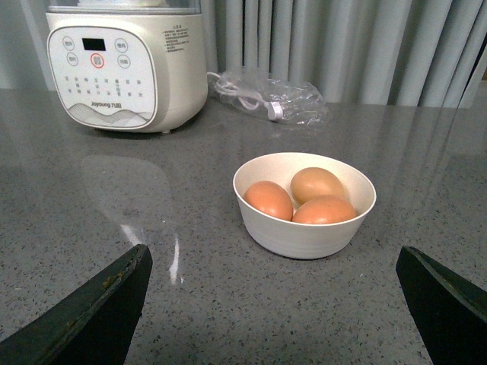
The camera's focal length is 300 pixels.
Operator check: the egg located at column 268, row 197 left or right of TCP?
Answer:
right
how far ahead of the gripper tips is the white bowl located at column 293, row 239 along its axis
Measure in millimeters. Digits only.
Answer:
98
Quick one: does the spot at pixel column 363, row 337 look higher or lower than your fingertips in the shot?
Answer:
lower
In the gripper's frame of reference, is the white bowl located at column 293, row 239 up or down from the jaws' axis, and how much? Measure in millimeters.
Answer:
down by 76
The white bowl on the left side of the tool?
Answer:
no
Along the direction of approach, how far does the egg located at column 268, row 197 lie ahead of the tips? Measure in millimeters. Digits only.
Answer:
136
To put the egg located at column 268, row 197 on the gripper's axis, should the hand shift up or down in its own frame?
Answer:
down
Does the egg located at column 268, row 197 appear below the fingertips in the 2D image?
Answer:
no
